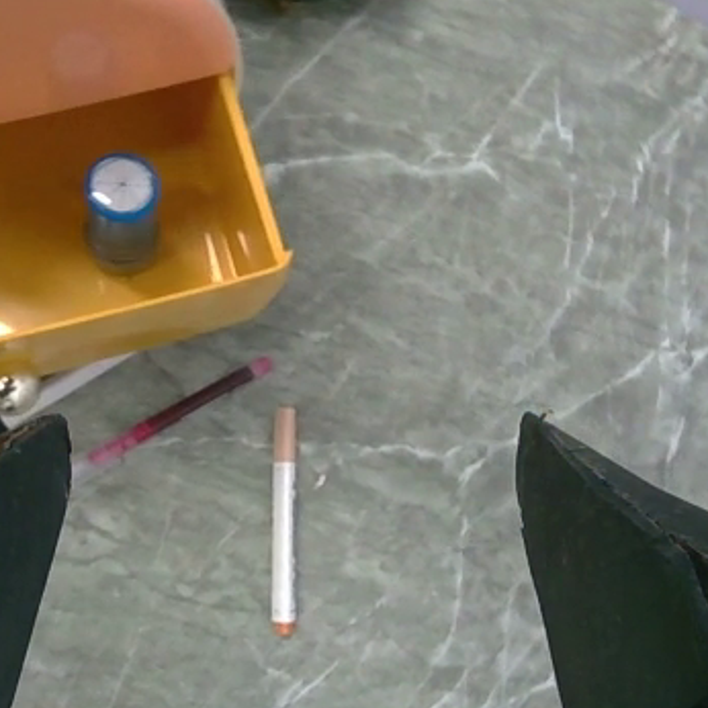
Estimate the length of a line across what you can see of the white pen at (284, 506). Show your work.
True size ≈ 12.4 cm
Opposite edges: (284, 408), (284, 637)
Size in pixels = 637 - 408 = 229 px
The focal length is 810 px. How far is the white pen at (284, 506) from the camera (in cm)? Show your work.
Distance = focal length · true size / size in pixels = 810 · 12.4 / 229 = 43.9 cm
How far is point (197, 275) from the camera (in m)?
0.365
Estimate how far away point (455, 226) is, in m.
0.512
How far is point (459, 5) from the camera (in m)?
0.545
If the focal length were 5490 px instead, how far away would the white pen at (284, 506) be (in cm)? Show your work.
Distance = focal length · true size / size in pixels = 5490 · 12.4 / 229 = 297.3 cm
